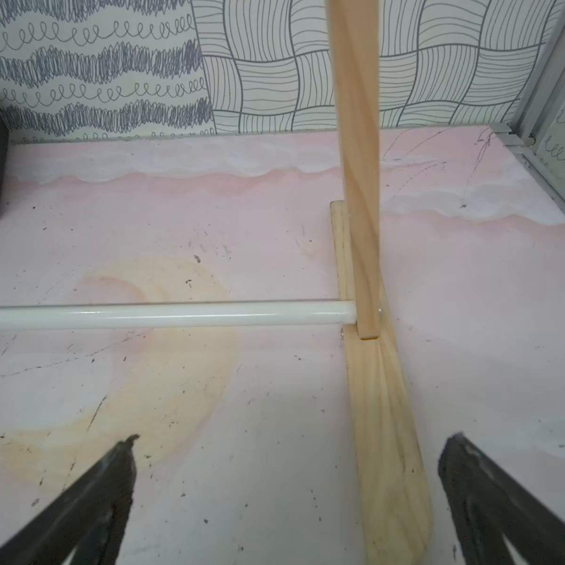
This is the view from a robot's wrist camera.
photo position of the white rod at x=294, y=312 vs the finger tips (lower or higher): Higher.
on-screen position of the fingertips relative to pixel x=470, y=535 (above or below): Above.
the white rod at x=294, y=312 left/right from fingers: Right 0.4 centimeters.
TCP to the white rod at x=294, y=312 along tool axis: 9.7 centimeters.
